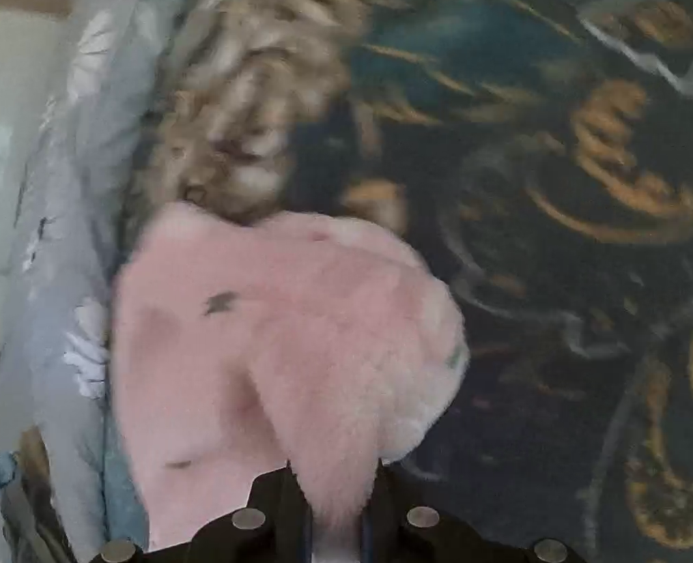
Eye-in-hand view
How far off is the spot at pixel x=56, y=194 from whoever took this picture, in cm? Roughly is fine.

39 cm

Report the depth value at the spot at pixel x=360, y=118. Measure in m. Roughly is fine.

0.18 m

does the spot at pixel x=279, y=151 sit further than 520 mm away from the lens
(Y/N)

N

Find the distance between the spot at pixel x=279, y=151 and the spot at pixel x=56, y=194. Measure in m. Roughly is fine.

0.34 m

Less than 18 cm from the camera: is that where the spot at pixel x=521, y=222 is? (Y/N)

Y

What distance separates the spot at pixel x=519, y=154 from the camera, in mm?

130 mm

